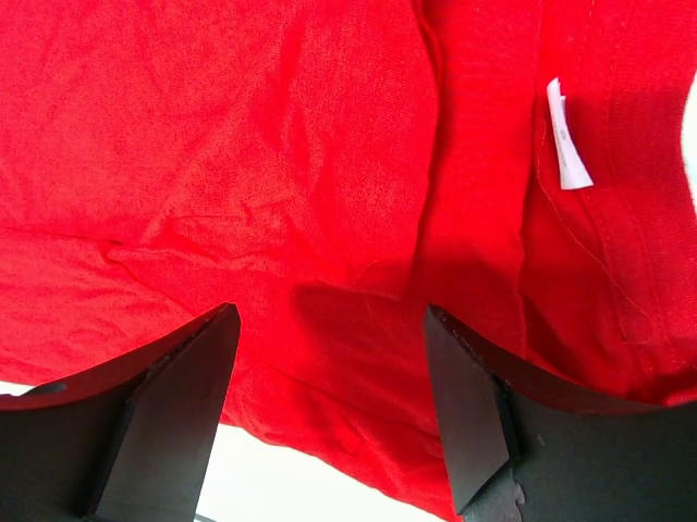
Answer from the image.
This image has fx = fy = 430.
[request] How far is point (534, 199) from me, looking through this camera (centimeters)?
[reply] about 12.8 cm
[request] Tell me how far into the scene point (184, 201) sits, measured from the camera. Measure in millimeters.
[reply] about 182 mm
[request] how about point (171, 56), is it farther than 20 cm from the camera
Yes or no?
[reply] no
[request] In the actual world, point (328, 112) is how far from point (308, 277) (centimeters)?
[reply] about 6.4 cm
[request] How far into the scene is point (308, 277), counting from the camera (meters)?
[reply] about 0.172 m
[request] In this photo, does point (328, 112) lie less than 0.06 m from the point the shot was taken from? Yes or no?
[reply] no
